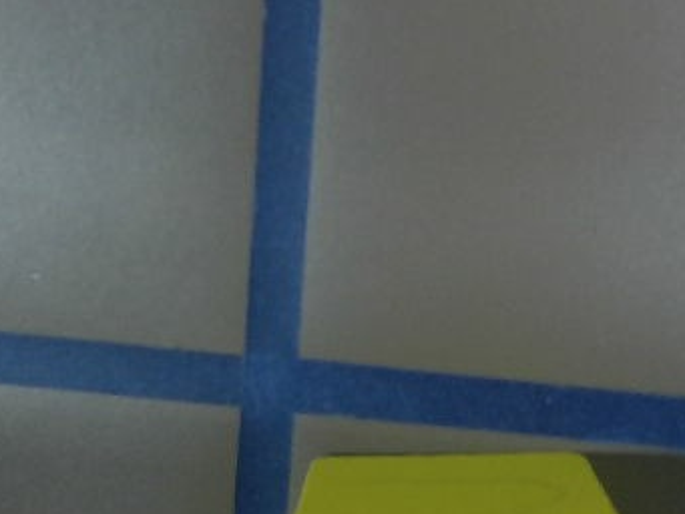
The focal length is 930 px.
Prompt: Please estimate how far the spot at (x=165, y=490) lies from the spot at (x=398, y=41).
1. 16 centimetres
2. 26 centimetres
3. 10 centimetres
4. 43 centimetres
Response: 3

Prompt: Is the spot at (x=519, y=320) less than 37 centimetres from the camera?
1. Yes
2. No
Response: 1

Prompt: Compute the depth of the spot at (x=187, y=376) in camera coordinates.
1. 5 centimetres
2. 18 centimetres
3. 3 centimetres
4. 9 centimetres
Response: 2

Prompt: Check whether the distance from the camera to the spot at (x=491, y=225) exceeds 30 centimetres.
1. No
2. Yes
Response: 1

